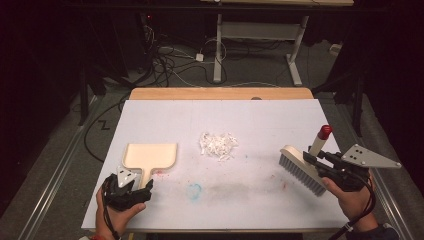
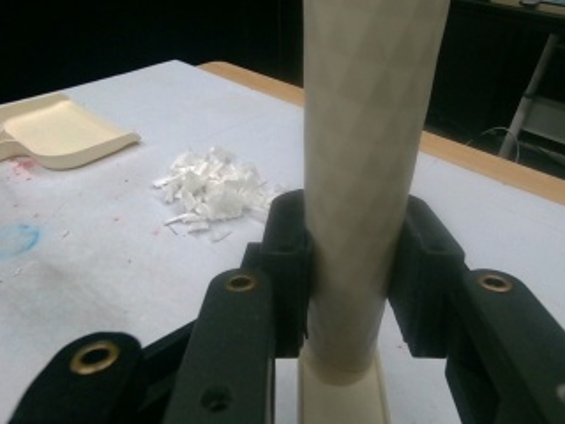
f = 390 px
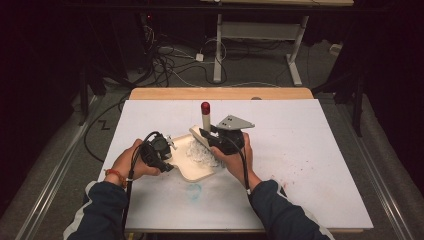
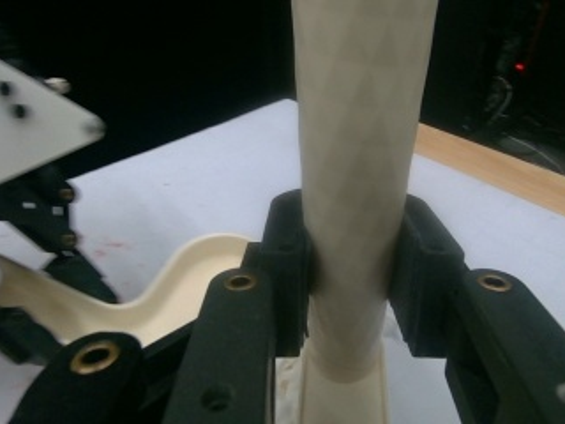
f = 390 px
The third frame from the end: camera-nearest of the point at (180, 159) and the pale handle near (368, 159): The pale handle near (368, 159).
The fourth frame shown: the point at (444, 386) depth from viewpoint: 19.2 centimeters.
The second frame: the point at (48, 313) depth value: 27.9 centimeters.
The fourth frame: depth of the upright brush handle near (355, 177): 7.2 centimeters.
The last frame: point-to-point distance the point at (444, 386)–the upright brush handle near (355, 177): 16.9 centimeters.
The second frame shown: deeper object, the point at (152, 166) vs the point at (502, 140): The point at (502, 140).
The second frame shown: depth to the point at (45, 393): 5.3 centimeters.
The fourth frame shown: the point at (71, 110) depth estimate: 13.8 centimeters.
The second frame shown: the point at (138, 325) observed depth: 27.0 centimeters.
